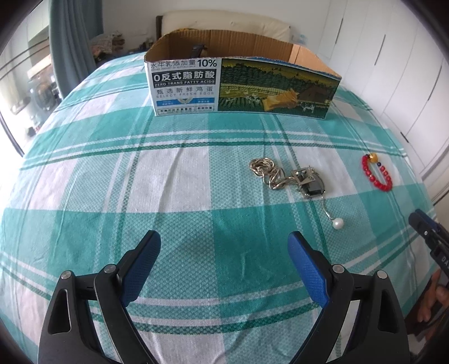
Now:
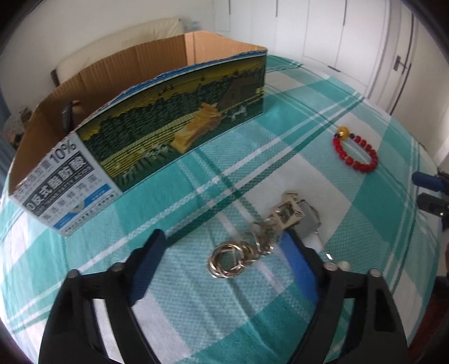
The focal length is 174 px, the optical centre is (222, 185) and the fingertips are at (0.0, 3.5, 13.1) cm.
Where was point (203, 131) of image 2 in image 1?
[283, 105]
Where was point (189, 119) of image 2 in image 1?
[279, 92]
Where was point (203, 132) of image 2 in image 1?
[283, 106]
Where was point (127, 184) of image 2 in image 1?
[224, 107]
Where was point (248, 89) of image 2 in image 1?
[320, 96]
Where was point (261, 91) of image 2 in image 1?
[328, 103]
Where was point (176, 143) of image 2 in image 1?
[265, 102]
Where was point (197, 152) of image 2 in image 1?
[273, 115]
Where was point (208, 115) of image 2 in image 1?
[290, 97]
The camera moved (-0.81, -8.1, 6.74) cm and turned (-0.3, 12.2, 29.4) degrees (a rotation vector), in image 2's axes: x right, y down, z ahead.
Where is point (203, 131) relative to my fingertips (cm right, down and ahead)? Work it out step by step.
In image 1: (283, 105)
Lens distortion: too large to triangulate
Estimated depth ≈ 15.9 cm
Right of the camera ≈ -1.9 cm
Down from the camera ≈ -5.2 cm
From the fingertips = (right, down, depth) − fingertips = (-1.9, -5.2, 15.9) − (0.0, 3.5, 13.1) = (-1.9, -8.7, 2.8) cm
Is that point where the fingertips would close? no
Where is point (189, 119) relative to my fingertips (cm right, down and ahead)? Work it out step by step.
In image 1: (279, 92)
Lens distortion: too large to triangulate
Estimated depth ≈ 13.7 cm
Right of the camera ≈ -2.8 cm
Down from the camera ≈ -5.6 cm
From the fingertips = (right, down, depth) − fingertips = (-2.8, -5.6, 13.7) − (0.0, 3.5, 13.1) = (-2.8, -9.1, 0.6) cm
Is that point where the fingertips would close? no
